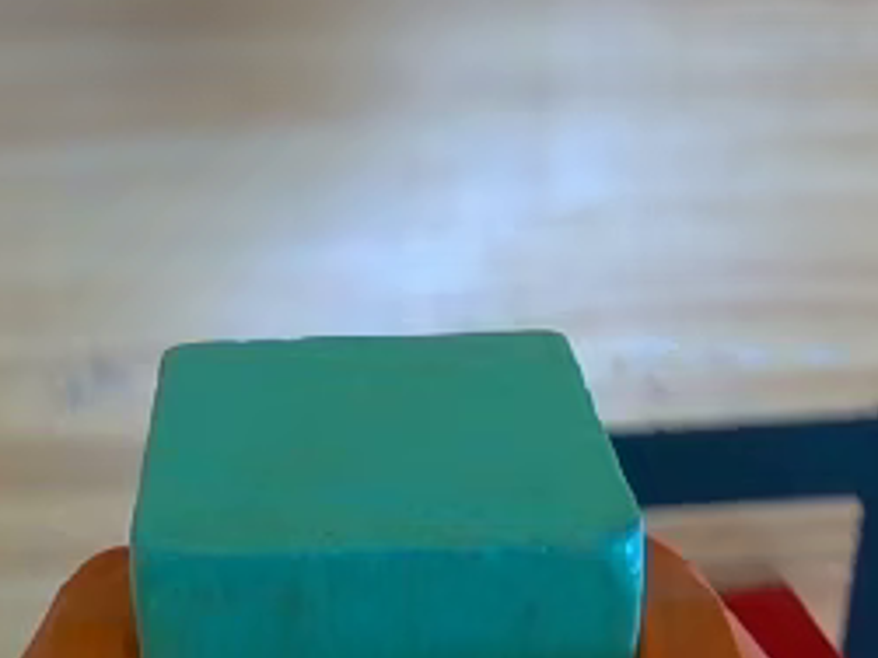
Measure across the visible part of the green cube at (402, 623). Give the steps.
Actual span ≈ 4.1 cm
Edge pixels: (138, 629), (638, 618)
Apparent span = √((638 − 138)² + (629 − 618)²) = 500 px
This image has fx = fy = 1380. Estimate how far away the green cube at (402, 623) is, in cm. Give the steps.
Distance = focal length × actual span ÷ apparent span = 1380 × 4.1 ÷ 500 = 11.3 cm
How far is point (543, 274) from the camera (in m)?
0.266
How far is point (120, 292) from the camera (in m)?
0.267
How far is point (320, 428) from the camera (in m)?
0.126
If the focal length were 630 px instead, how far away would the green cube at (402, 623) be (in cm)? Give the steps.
Distance = focal length × actual span ÷ apparent span = 630 × 4.1 ÷ 500 = 5.2 cm
